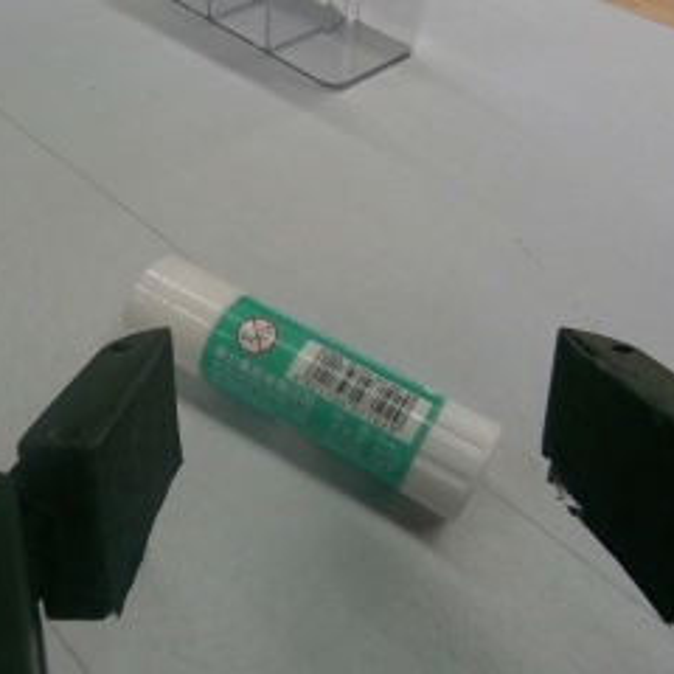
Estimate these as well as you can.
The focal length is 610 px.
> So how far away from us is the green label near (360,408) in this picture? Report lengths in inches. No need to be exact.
5 inches.
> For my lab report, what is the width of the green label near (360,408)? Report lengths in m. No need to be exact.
About 0.02 metres across.
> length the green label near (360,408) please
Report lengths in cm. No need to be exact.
My estimate is 6 centimetres.
